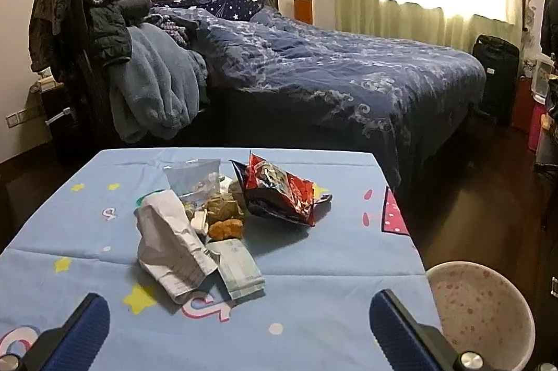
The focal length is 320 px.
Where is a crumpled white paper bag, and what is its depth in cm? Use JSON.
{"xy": [170, 245], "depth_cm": 33.2}
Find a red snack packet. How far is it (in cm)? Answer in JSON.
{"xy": [277, 190], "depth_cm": 38.7}
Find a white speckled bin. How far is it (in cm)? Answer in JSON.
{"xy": [478, 316], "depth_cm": 42.2}
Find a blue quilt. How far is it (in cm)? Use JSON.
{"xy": [345, 76], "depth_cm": 83.6}
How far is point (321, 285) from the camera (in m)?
0.322
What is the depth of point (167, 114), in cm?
86.6
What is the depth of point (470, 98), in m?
1.351
